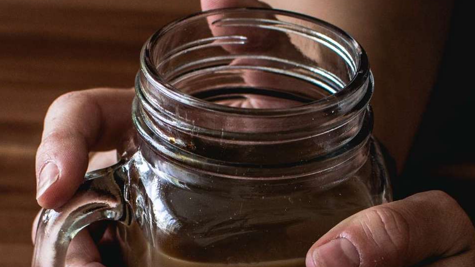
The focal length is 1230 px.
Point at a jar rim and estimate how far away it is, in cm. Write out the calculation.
Pixel: (258, 112)
Edge pixels: (140, 65), (371, 73)
Size in pixels = √((371 − 140)² + (73 − 65)²) = 231 px
True size ≈ 6.6 cm
Distance = focal length × true size ÷ size in pixels = 1230 × 6.6 ÷ 231 = 35.1 cm
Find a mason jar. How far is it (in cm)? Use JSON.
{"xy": [222, 176], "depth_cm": 35.0}
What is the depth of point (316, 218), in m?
0.35
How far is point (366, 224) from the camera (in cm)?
34.5
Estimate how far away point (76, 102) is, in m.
0.43
